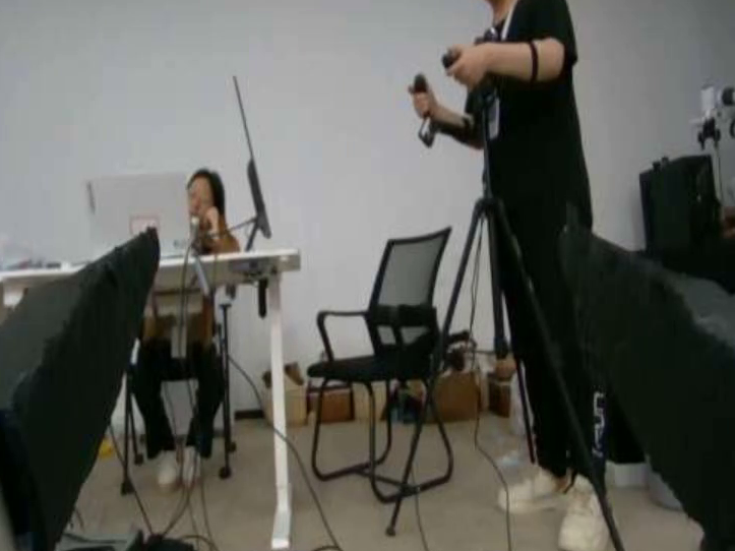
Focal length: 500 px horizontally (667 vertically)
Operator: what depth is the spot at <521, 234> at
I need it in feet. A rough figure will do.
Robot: 6 feet
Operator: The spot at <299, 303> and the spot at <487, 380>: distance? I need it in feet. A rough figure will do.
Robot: 5 feet
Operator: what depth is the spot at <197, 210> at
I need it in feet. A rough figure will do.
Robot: 7 feet
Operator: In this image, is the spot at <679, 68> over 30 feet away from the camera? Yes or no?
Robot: no
